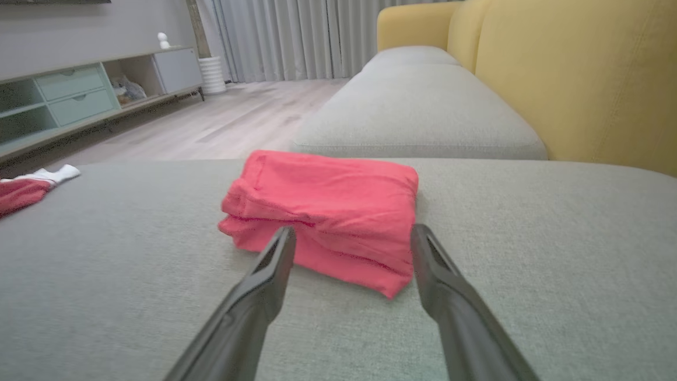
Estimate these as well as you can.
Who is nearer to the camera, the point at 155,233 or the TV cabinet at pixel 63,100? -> point at 155,233
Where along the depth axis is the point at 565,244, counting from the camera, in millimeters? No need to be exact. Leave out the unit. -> 227
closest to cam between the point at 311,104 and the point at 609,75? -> point at 609,75
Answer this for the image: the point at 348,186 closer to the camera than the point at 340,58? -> yep
